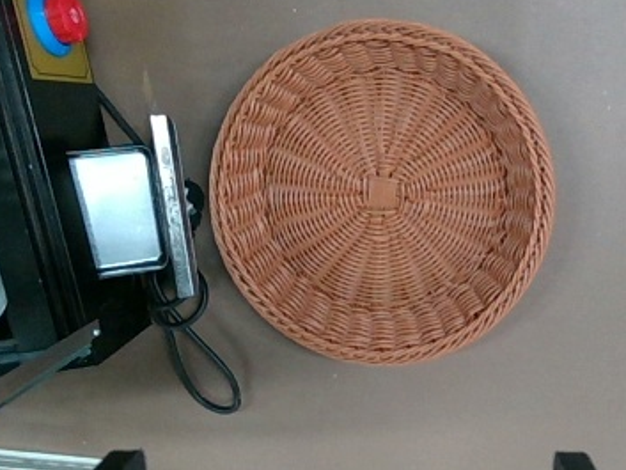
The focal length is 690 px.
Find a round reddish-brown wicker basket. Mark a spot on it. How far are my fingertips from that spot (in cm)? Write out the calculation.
Where the fingertips would meet: at (356, 462), depth ≈ 16.3 cm
Round reddish-brown wicker basket: at (385, 187), depth ≈ 61.5 cm
Ahead = object depth - fingertip depth = 61.5 - 16.3 = 45.2 cm
Right of the fingertips ≈ -0.7 cm
Down from the fingertips ≈ -10.1 cm
Straight-line distance = √(ahead² + right² + down²) = √(45.2² + (-0.7)² + (-10.1)²) = 46.3 cm
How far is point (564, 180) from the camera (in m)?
0.625
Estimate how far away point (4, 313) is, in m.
0.549
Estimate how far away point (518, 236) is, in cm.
59.5
